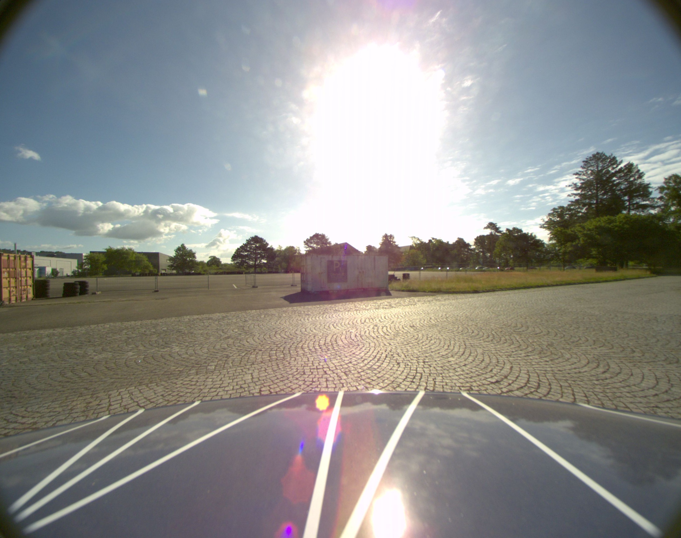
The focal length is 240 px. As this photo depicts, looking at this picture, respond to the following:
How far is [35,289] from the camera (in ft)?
45.1

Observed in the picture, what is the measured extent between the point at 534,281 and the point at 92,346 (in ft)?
91.2

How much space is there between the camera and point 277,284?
24.7 meters

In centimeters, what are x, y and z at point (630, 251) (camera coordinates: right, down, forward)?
(5108, -365, 4226)

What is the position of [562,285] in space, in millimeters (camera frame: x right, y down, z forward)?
(19545, 1228, 21180)

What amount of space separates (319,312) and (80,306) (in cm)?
1251

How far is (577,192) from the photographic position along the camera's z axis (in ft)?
211

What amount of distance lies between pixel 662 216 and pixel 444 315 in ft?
333

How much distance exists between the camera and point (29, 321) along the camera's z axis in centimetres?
859

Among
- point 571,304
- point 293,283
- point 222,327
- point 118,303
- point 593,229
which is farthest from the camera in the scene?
point 593,229

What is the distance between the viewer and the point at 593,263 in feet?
171

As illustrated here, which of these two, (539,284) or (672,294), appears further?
(539,284)

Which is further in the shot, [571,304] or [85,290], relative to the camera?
[85,290]

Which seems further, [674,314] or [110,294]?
[110,294]

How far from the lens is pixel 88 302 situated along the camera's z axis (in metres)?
13.4

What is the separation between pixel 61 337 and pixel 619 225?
69.9 m

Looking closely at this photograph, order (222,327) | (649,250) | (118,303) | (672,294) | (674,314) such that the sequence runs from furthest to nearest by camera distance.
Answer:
(649,250) → (672,294) → (118,303) → (674,314) → (222,327)

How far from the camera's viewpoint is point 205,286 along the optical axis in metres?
23.6

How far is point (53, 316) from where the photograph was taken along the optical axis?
9.43m

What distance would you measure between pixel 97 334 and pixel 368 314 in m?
8.46

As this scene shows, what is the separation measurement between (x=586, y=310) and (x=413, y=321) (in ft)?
23.3

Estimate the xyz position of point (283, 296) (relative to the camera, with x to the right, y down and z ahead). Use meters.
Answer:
(-3.66, 1.57, 15.03)

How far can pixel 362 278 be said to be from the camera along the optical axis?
55.6 feet
